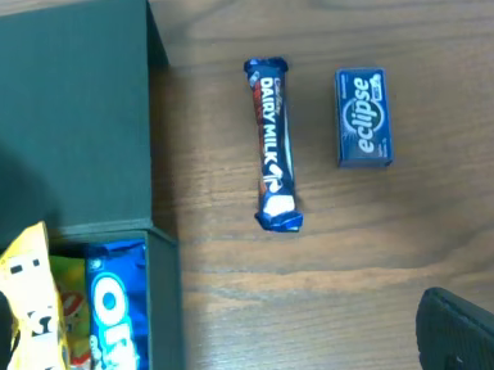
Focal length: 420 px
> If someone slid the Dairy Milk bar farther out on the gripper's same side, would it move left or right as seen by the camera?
right
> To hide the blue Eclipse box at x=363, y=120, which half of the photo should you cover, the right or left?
right
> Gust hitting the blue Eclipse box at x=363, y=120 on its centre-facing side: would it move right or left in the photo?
right
